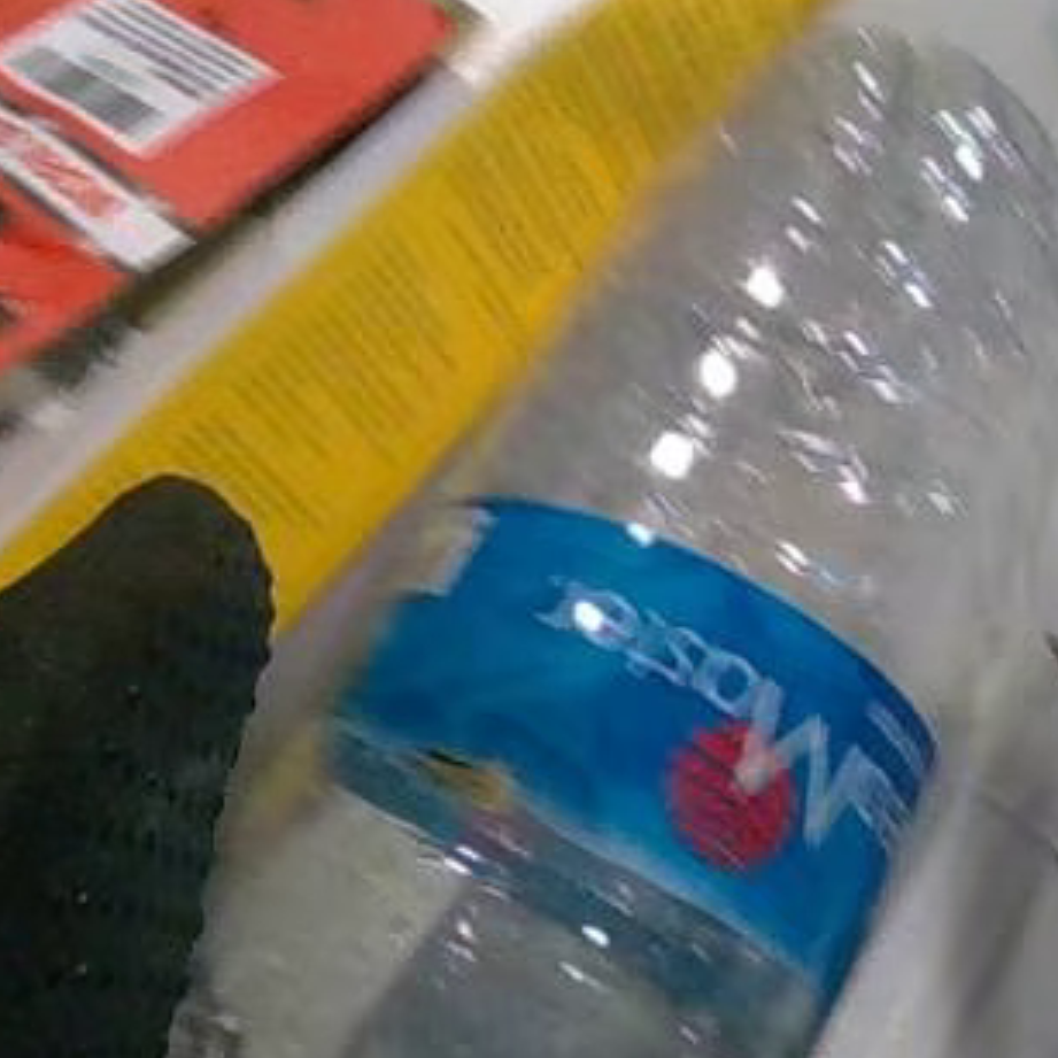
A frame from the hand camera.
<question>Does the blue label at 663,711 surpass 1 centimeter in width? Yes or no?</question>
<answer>Yes.</answer>
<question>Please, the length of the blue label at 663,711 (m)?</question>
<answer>My estimate is 0.040 meters.</answer>
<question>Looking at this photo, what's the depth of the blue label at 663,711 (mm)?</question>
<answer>101 millimeters, roughly.</answer>
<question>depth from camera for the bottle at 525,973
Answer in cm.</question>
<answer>About 9.7 centimeters.</answer>
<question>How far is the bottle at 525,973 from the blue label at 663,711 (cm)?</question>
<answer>It's about 2.0 centimeters.</answer>
